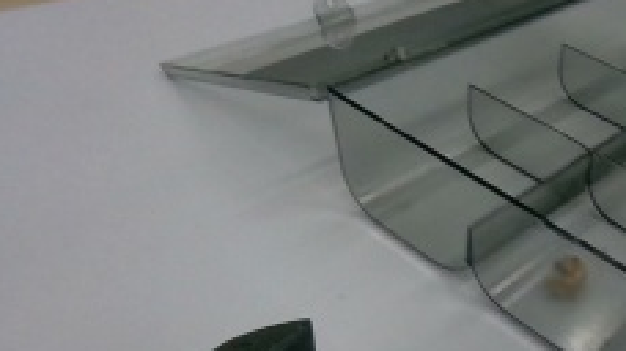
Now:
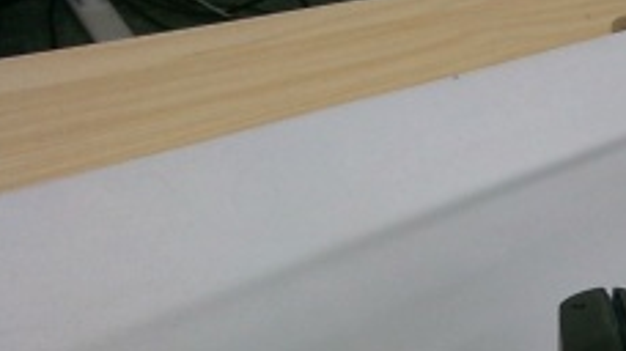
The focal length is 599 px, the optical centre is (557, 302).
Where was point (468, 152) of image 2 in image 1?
[240, 1]
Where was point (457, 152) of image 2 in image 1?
[231, 2]
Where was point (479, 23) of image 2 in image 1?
out of view
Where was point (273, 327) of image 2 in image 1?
[91, 78]
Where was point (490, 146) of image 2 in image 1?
out of view
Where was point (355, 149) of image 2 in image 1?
[154, 5]
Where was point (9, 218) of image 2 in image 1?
out of view
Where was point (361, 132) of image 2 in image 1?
out of view
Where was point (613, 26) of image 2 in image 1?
out of view
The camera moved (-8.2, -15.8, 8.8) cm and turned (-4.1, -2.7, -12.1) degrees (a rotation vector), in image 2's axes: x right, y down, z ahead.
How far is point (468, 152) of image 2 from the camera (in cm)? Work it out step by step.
In image 1: (240, 1)
Lens distortion: small
Without the rotation = (240, 1) rotated by (4.1, 2.7, 12.1) degrees = (338, -107)
Parallax in y = -107 − 152 = -259 px
Pixels from centre = -107 − 302 = -409 px
Depth = (focal length × move down − pixels from centre × move ahead) ÷ parallax = (599 × (-15.8) − (-409) × 8.8) ÷ (-259) = (-9464.2 − (-3599.2)) ÷ (-259) = -5865 ÷ (-259) = 22.6 cm
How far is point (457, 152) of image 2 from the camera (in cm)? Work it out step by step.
In image 1: (231, 2)
Lens distortion: small
Without the rotation = (231, 2) rotated by (4.1, 2.7, 12.1) degrees = (329, -107)
Parallax in y = -107 − 152 = -259 px
Pixels from centre = -107 − 302 = -409 px
Depth = (focal length × move down − pixels from centre × move ahead) ÷ parallax = (599 × (-15.8) − (-409) × 8.8) ÷ (-259) = (-9464.2 − (-3599.2)) ÷ (-259) = -5865 ÷ (-259) = 22.6 cm
